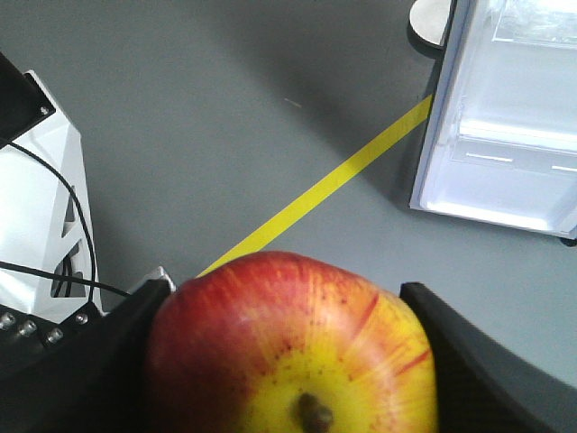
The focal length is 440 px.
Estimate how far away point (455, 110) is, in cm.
72.1
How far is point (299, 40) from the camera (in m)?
1.594
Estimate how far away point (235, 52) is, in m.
1.618
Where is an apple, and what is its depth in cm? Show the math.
Location: (279, 342)
Endpoints: (148, 342), (427, 342)
Apparent size = 427 - 148 = 279 px
Real size: about 6.1 cm
Depth = focal length * real size / apparent size = 440 * 6.1 / 279 = 9.6 cm
